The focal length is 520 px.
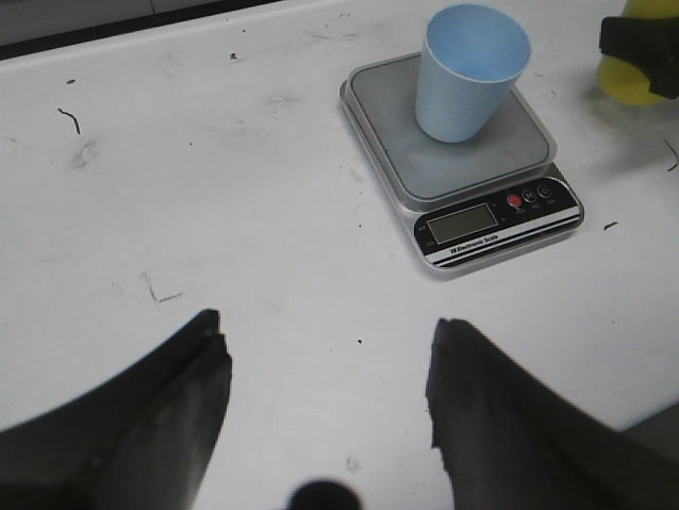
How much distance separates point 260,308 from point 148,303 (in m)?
0.08

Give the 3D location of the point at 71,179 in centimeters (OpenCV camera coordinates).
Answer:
(-21.8, -6.2, 42.6)

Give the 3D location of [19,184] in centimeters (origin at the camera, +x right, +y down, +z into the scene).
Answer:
(-25.6, -5.6, 42.0)

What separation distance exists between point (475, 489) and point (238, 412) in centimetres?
28.3

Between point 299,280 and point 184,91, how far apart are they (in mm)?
216

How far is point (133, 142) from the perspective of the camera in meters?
0.45

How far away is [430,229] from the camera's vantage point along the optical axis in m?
0.41

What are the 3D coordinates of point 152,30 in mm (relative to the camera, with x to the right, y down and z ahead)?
(-182, -219, 505)

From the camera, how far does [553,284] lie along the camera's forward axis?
41.6cm

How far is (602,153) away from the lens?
479 millimetres

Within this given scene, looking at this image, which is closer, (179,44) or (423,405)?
(423,405)

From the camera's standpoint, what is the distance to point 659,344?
40.1 cm

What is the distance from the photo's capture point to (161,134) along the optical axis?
1.483ft

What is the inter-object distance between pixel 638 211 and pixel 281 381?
334 mm

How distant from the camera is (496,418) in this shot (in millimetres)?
89

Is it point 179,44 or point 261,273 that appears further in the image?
point 179,44

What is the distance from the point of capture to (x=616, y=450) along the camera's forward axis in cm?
7.2

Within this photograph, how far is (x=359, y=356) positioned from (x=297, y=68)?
0.28 meters

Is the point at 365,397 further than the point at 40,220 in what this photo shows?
No

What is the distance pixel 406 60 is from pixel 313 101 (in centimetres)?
9.2

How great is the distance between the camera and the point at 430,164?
413 millimetres

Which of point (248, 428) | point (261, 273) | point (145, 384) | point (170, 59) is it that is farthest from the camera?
point (170, 59)

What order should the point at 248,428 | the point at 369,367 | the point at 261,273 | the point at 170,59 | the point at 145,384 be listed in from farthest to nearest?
the point at 170,59
the point at 261,273
the point at 369,367
the point at 248,428
the point at 145,384
